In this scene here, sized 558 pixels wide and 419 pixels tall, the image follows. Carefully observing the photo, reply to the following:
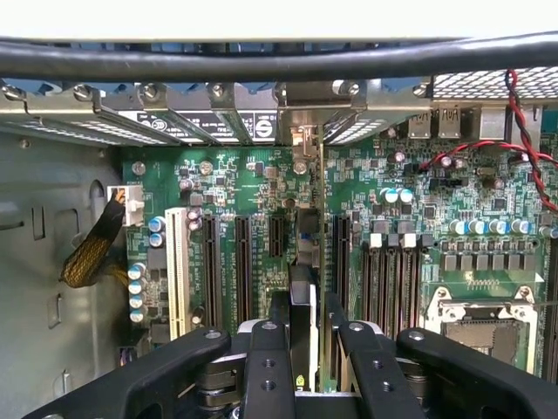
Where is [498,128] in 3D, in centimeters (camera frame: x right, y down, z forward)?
(12.1, -4.7, 18.7)

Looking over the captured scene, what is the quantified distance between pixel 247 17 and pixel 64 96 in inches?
2.74

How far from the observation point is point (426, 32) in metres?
0.06

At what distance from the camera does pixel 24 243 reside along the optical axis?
0.461ft

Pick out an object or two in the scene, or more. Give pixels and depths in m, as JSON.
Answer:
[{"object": "gpu", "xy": [302, 302], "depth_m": 0.131}, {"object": "CPU socket", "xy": [485, 327], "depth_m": 0.225}]

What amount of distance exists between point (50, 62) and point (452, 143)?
0.21m

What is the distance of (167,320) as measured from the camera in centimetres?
22.0

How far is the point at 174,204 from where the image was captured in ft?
0.71

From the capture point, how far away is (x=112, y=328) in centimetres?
21.2

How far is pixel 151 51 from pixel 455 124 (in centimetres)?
18.1

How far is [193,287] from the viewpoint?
218 mm

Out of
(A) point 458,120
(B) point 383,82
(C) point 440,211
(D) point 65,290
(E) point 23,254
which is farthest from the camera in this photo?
(C) point 440,211

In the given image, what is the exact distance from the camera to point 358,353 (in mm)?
90

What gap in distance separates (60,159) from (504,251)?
0.26 meters

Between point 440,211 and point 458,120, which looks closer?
point 458,120

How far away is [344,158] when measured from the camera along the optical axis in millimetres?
215

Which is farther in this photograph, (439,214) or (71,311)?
(439,214)

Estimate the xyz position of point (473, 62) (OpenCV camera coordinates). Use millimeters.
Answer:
(38, -29, 65)
